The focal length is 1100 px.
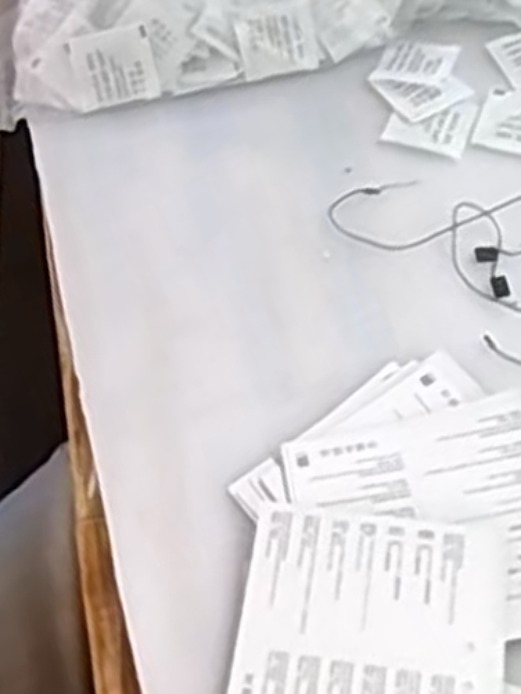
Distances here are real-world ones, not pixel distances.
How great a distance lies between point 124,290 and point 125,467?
98 mm

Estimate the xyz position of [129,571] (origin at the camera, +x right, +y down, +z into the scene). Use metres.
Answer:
(-0.051, 0.087, 0.445)

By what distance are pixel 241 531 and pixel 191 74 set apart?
263 millimetres

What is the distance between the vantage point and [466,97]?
0.575 m

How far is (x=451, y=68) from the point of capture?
58.4 cm

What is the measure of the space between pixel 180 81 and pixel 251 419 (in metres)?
0.212

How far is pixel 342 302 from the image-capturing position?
1.669 feet

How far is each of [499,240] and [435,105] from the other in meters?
0.093

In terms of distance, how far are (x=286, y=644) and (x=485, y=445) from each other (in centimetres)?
11.2

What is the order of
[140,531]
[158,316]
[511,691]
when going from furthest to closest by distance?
1. [158,316]
2. [140,531]
3. [511,691]

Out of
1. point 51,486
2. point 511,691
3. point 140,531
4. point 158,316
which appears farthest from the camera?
point 51,486

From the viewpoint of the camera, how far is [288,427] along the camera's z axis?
474 millimetres

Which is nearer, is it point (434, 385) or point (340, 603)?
point (340, 603)

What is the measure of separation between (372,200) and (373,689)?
0.238 meters

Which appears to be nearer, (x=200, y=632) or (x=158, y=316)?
(x=200, y=632)

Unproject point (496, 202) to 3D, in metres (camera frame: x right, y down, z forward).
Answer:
(0.117, -0.071, 0.537)

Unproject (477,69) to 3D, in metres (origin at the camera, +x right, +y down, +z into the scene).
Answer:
(0.119, -0.151, 0.586)

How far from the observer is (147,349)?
50.6 centimetres

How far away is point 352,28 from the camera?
23.48 inches

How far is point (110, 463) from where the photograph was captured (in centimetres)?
47.1

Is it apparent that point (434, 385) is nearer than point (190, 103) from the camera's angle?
Yes

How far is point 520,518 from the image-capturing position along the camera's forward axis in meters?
0.434

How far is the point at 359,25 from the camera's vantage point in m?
0.597
